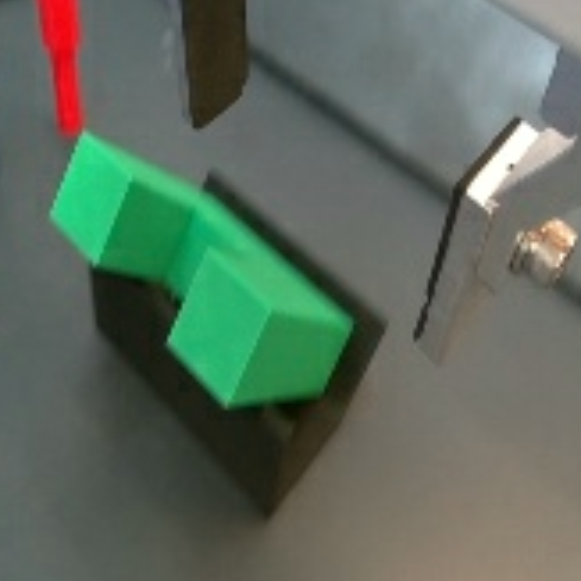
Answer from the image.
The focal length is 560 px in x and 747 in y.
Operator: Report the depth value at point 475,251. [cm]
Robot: The depth is 10.7 cm.
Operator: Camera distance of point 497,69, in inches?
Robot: About 15.7 in from the camera.
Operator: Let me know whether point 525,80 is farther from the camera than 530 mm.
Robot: no
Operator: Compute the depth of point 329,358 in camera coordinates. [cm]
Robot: The depth is 26.6 cm.
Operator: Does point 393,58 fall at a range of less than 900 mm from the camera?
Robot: yes
